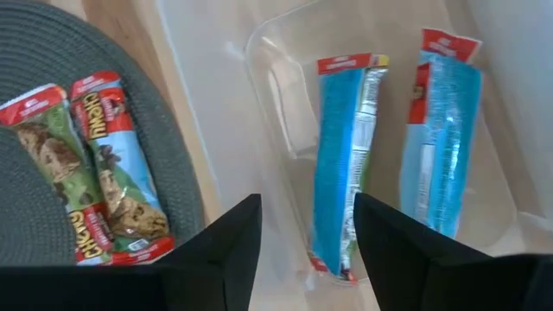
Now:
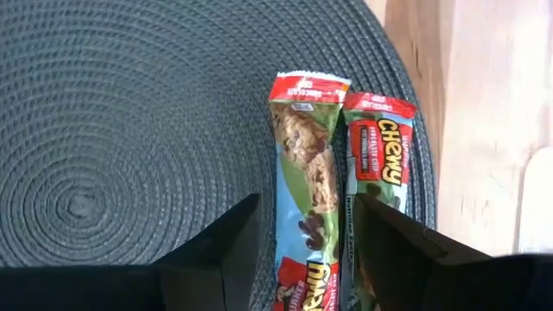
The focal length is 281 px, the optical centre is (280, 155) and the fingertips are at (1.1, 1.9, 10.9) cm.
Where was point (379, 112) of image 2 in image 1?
[90, 90]
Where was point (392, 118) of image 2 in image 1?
[96, 89]
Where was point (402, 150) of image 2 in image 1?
[103, 110]
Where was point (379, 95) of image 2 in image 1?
[89, 76]
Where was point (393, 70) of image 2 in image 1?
[103, 49]
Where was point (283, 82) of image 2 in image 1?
[12, 110]
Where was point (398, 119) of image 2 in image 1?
[103, 87]
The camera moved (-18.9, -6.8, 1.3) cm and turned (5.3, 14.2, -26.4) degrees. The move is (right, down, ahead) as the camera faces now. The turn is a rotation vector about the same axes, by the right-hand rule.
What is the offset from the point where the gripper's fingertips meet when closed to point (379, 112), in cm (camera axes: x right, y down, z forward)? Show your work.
Same point in image 1: (90, 90)
Lens distortion: small
With the camera's turn undone = (90, 90) rotated by (-5.3, -14.2, 26.4) degrees = (35, -3)
Parallax in x = 35 − 379 = -344 px
Pixels from centre = 35 − 280 = -245 px
Depth = (focal length × move right − pixels from centre × move ahead) ÷ parallax = (281 × (-18.9) − (-245) × 1.3) ÷ (-344) = (-5310.9 − (-318.5)) ÷ (-344) = -4992.4 ÷ (-344) = 14.5 cm
Right of the camera = (x − centre x) × depth ÷ focal length = (379 − 280) × 14.5 ÷ 281 = 5.1 cm
Down from the camera = (y − centre y) × depth ÷ focal length = (112 − 155) × 14.5 ÷ 281 = -2.2 cm
From the fingertips = (right, down, depth) − fingertips = (5.1, -2.2, 14.5) − (1.1, 1.9, 10.9) = (4.0, -4.1, 3.6) cm
Between the fingers? no
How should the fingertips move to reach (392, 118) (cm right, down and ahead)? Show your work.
Same point in image 1: (96, 89)
Lens distortion: small
With the camera's turn undone = (96, 89) rotated by (-5.3, -14.2, 26.4) degrees = (43, 0)
Parallax in x = 43 − 392 = -349 px
Pixels from centre = 43 − 280 = -237 px
Depth = (focal length × move right − pixels from centre × move ahead) ÷ parallax = (281 × (-18.9) − (-237) × 1.3) ÷ (-349) = (-5310.9 − (-308.1)) ÷ (-349) = -5002.8 ÷ (-349) = 14.3 cm
Right of the camera = (x − centre x) × depth ÷ focal length = (392 − 280) × 14.3 ÷ 281 = 5.7 cm
Down from the camera = (y − centre y) × depth ÷ focal length = (118 − 155) × 14.3 ÷ 281 = -1.9 cm
From the fingertips = (right, down, depth) − fingertips = (5.7, -1.9, 14.3) − (1.1, 1.9, 10.9) = (4.6, -3.8, 3.4) cm
Between the fingers? no
